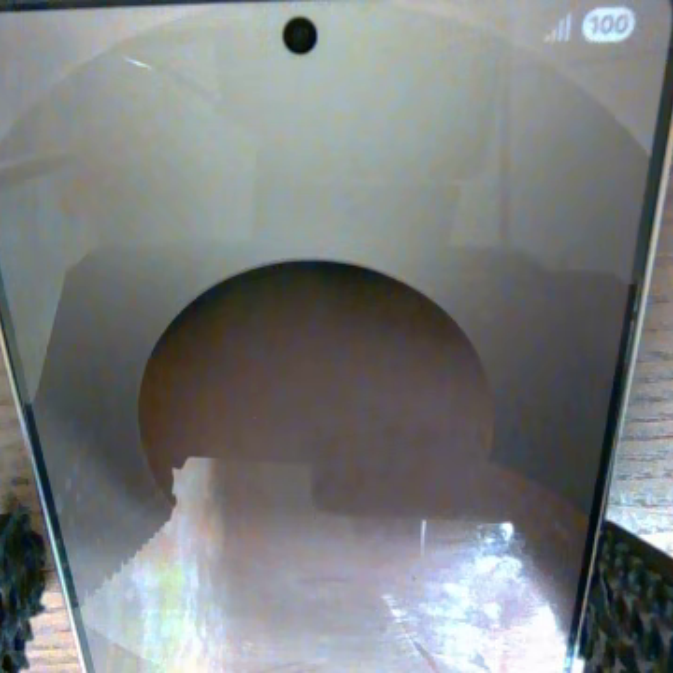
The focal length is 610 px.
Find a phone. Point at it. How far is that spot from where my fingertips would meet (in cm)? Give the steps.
Where the fingertips would meet: at (314, 552), depth ≈ 9.5 cm
Phone: at (318, 195), depth ≈ 6.6 cm
Forward = object depth - fingertip depth = 6.6 - 9.5 = -2.9 cm
Right of the fingertips ≈ 0.1 cm
Down from the fingertips ≈ -4.9 cm
Distance = √(forward² + right² + down²) = √((-2.9)² + 0.1² + (-4.9)²) = 5.7 cm
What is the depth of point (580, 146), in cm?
6.4
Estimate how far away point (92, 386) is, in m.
0.08
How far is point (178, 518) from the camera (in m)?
0.09
